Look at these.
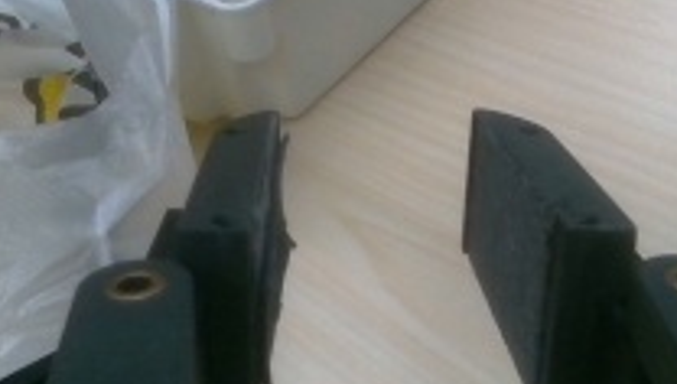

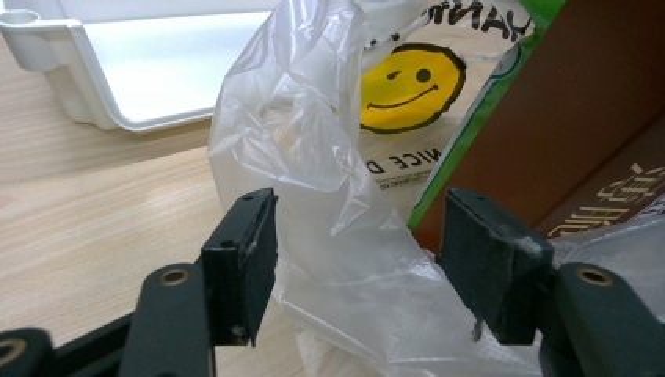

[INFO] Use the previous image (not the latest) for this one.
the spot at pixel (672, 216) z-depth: 26 centimeters.
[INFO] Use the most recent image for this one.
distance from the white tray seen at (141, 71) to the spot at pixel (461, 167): 27 centimeters.
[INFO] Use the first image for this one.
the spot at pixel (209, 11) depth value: 24 centimeters.
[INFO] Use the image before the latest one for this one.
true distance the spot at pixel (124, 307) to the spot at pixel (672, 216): 24 centimeters.
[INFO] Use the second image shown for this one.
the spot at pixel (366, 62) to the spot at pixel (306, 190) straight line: 15 centimeters.
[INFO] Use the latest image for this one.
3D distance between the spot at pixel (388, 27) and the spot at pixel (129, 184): 20 centimeters.
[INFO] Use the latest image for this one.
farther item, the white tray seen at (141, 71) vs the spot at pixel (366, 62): The white tray seen at (141, 71).
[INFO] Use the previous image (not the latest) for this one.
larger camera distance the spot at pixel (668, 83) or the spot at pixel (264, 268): The spot at pixel (668, 83).
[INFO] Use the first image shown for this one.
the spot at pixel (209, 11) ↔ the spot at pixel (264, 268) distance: 18 centimeters.
